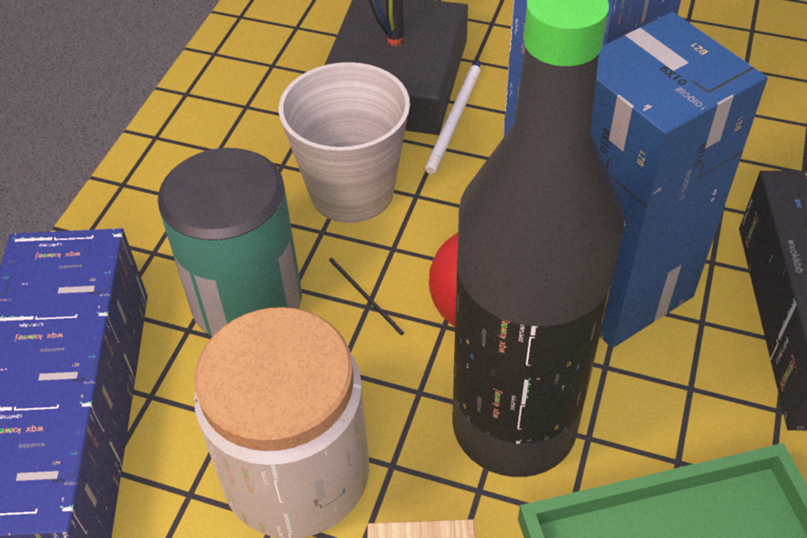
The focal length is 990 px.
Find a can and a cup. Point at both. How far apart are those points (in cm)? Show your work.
Can: pixel (230, 235), depth ≈ 55.6 cm
Cup: pixel (345, 121), depth ≈ 71.3 cm
Offset across the image ≈ 10.4 cm
Depth offset = 71.3 - 55.6 = 15.7 cm
Distance = √(offset across the image² + depth offset²) = √(10.4² + 15.7²) = 18.8 cm
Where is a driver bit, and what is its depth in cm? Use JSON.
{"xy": [366, 297], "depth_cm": 65.7}
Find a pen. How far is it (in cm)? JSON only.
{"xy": [453, 119], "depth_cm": 75.6}
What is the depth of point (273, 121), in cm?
77.2
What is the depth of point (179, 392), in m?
0.616
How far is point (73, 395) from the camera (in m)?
0.533
